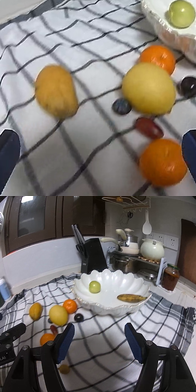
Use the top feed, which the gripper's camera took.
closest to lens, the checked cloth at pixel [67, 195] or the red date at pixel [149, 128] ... checked cloth
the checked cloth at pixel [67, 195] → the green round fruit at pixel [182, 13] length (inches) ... 12
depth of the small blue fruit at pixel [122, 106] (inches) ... 10
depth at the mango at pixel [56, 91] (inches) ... 10
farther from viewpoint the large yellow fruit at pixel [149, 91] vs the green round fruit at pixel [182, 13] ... green round fruit
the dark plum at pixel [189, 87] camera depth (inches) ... 10
